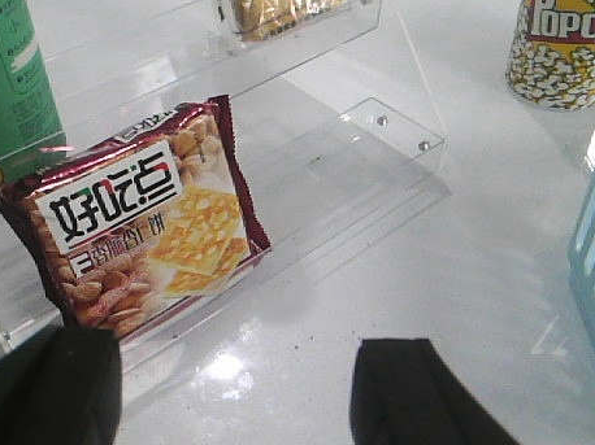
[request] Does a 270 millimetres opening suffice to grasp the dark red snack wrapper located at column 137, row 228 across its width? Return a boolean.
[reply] True
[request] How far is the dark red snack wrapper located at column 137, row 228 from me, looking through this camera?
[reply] Its depth is about 357 millimetres.
